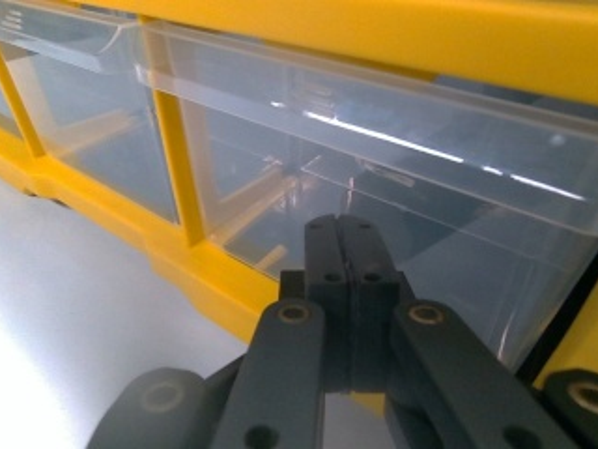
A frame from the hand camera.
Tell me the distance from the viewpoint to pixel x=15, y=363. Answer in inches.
5.8in
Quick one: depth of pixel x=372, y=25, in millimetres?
69mm
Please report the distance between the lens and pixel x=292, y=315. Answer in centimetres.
7.5cm
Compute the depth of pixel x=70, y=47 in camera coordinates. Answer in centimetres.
12.4cm
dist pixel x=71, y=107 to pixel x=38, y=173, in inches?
2.0in
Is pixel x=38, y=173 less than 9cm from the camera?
no
